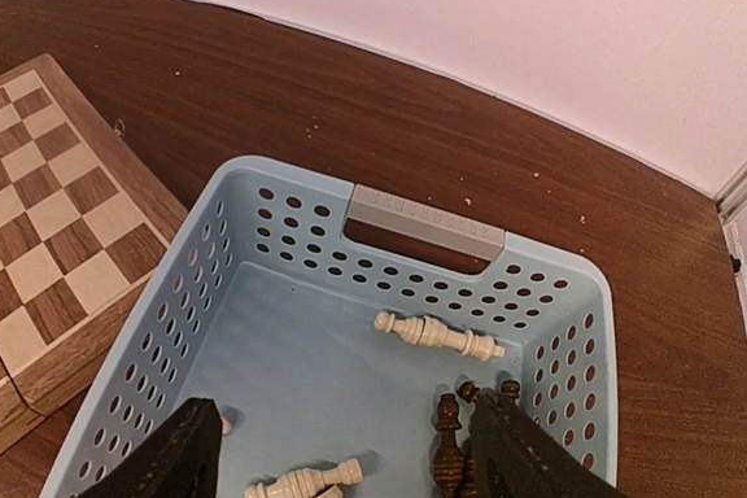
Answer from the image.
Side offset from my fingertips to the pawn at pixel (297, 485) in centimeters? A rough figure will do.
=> 2 left
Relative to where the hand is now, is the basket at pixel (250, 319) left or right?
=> left
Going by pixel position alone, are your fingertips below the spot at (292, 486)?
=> no
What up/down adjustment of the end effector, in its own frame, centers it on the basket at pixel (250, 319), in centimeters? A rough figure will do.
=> 8 down
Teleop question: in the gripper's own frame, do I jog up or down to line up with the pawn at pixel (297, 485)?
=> down
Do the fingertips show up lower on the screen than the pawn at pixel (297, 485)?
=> no
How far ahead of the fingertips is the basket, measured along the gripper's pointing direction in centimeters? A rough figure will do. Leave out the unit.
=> 13
